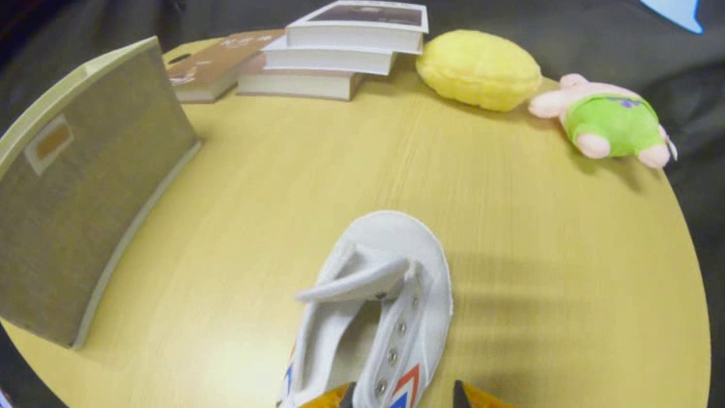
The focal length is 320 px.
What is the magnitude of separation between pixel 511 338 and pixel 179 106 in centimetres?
40.2

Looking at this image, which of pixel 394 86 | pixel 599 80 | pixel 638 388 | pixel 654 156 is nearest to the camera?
pixel 638 388

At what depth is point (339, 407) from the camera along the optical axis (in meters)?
0.109

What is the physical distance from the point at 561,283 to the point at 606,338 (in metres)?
0.076

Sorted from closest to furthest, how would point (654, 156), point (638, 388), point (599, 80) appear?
point (638, 388) → point (654, 156) → point (599, 80)

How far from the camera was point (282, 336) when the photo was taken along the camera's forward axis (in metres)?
0.208

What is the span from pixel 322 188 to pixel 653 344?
0.386 m

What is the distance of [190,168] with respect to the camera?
12.34 inches

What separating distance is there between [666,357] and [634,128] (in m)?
0.313

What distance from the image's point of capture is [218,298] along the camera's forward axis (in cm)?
22.6

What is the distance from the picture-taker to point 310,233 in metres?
0.267

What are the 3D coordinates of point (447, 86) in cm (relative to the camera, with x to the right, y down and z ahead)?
(9.8, -17.8, 36.9)

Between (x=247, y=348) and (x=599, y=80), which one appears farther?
(x=599, y=80)

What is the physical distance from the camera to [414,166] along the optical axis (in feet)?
1.053

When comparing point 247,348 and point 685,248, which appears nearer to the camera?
point 247,348

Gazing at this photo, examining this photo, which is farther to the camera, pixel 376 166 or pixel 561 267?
pixel 376 166

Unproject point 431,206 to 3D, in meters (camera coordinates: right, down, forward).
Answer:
(0.063, 0.002, 0.286)

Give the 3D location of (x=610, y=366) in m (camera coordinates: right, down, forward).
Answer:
(0.217, 0.153, 0.176)

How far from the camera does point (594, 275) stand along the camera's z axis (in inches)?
9.36

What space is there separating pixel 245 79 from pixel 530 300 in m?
0.446

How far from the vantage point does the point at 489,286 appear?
0.764 ft

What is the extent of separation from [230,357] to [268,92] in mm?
362

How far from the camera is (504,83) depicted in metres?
0.336
